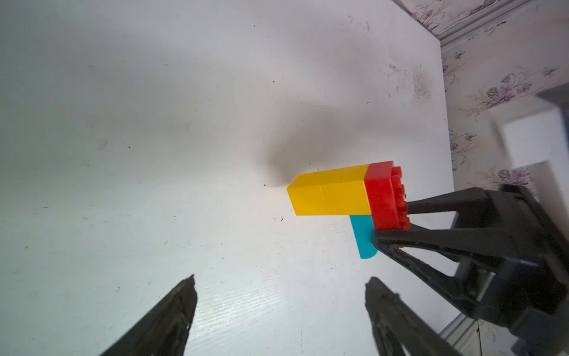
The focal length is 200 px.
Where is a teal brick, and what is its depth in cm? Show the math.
Location: (363, 238)
Opposite edges: (360, 215), (370, 258)
Size in pixels = √((370 − 360)² + (258 − 215)²) = 44 px
Actual size ≈ 4.5 cm
Distance = focal length × actual size / size in pixels = 200 × 4.5 / 44 = 20.5 cm
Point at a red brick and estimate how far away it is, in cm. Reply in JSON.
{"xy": [381, 190], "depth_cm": 16.2}
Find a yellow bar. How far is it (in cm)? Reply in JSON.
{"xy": [329, 195], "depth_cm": 19.0}
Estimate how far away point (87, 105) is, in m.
0.17
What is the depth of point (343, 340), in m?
0.29
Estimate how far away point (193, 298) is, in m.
0.10
